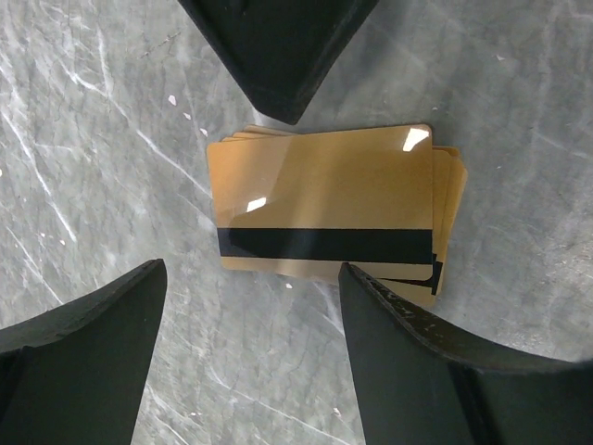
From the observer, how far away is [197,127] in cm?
17.0

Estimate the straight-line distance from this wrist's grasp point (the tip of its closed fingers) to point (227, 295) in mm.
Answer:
44

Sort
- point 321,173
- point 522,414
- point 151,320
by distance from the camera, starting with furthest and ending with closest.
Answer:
point 321,173
point 151,320
point 522,414

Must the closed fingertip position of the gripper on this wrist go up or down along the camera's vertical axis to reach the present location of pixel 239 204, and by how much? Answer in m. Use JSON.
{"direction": "up", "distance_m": 0.026}

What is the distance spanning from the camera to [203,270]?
188mm

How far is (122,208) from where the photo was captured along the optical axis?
0.20m

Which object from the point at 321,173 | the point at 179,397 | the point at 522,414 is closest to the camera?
the point at 522,414

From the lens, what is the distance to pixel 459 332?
90mm

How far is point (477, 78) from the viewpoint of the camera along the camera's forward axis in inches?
5.19

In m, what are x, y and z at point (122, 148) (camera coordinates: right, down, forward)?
(-0.084, -0.035, 0.187)

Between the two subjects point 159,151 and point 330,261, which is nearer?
point 330,261

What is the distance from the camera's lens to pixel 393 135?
138 mm

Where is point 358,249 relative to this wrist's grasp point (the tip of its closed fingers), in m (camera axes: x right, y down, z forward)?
(0.039, -0.008, 0.003)

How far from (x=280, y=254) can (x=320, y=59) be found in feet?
0.29

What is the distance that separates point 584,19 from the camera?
120 mm

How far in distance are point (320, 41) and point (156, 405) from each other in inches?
8.48

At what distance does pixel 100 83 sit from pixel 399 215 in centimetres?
14.8

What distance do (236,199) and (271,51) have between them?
80mm

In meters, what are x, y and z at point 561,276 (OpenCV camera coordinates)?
(0.087, 0.018, 0.138)

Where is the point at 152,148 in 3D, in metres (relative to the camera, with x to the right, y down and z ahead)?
(-0.067, -0.034, 0.181)

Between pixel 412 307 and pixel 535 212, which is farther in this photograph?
pixel 535 212

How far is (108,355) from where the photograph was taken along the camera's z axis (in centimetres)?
9.5

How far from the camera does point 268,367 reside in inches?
7.43

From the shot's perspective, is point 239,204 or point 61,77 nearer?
point 239,204

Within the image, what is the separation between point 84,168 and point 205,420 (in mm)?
148

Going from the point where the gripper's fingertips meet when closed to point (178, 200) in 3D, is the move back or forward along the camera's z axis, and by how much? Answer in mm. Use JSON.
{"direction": "forward", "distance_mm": 35}

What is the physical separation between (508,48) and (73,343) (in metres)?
0.14
